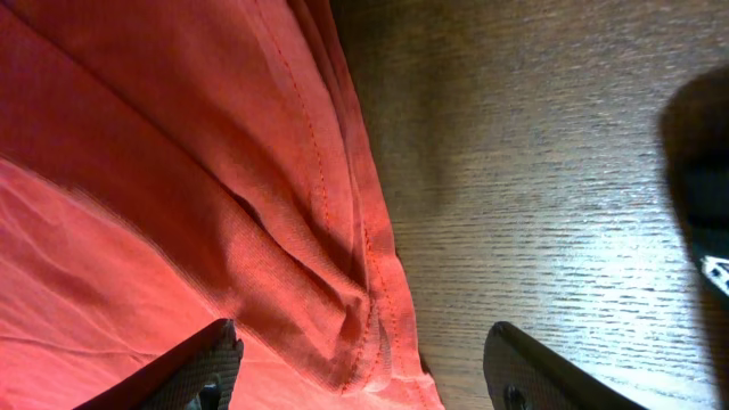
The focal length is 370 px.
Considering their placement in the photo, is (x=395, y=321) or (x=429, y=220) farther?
(x=395, y=321)

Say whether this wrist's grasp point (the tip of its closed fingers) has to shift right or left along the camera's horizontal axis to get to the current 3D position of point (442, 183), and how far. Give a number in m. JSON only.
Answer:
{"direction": "right", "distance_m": 0.025}

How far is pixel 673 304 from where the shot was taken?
114 millimetres

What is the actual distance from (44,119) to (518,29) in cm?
15.6

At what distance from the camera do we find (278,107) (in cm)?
11.3

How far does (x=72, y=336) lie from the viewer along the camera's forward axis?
22.2cm

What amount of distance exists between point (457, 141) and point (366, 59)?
3.5 centimetres

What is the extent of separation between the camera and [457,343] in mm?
146

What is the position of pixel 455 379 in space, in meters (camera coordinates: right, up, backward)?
(0.040, -0.075, -0.156)

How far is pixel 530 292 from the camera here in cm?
12.5

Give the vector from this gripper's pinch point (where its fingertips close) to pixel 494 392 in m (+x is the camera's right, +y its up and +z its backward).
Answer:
(0.033, -0.011, 0.005)

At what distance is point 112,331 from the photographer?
204 millimetres

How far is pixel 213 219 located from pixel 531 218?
0.354 feet

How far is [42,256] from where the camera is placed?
186 mm

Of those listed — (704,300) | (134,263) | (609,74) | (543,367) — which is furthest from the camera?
(134,263)

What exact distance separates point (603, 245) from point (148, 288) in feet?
0.623

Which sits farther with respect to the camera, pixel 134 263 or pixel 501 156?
pixel 134 263

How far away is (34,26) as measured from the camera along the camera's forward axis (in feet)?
0.396

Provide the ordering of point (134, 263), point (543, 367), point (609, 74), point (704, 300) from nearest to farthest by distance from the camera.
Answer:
point (543, 367) → point (609, 74) → point (704, 300) → point (134, 263)

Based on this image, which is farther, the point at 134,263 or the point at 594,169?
the point at 134,263

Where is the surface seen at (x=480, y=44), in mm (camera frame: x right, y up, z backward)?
(30, 41, -94)

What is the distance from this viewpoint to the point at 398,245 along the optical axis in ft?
0.429

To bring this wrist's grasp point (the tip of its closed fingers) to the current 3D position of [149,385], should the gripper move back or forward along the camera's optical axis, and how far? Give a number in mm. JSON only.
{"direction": "back", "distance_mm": 35}

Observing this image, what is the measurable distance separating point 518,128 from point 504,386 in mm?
66

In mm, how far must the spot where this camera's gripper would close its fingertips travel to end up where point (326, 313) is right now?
50

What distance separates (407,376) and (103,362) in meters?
0.198

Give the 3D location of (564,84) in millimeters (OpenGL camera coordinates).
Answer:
(52, 30, -93)
